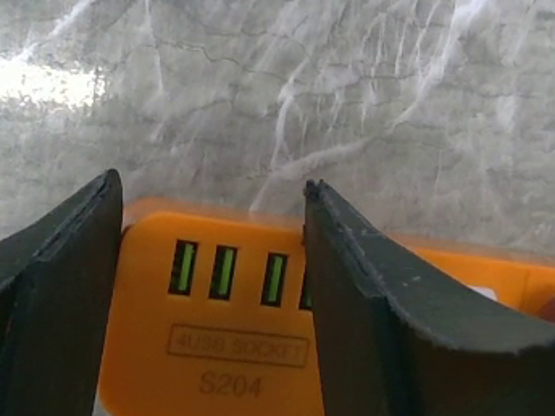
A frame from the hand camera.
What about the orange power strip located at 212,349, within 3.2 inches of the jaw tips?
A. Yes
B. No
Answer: A
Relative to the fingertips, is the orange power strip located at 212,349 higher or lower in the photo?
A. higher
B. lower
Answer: B
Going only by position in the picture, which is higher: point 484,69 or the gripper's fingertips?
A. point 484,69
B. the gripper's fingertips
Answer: A
